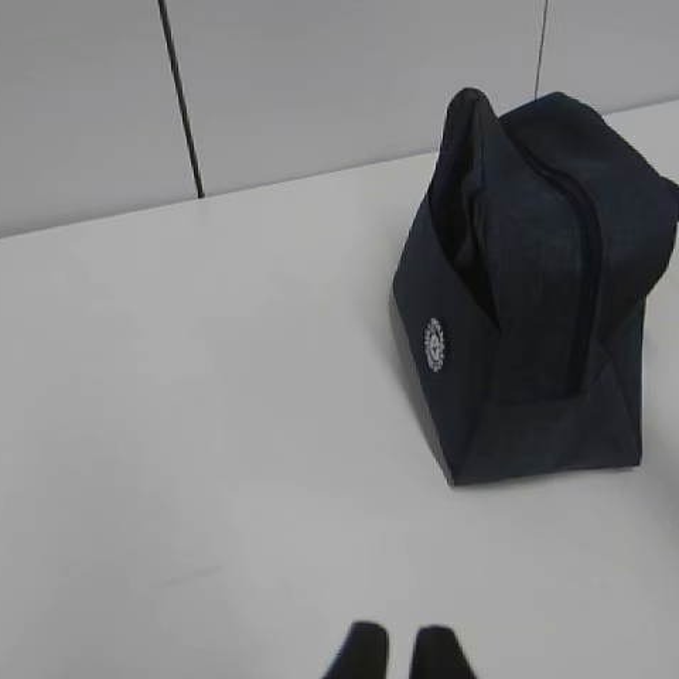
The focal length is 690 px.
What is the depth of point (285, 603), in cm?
35.5
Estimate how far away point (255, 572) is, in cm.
36.8
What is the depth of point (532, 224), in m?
0.326
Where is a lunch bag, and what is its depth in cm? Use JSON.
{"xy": [542, 297], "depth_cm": 33.4}
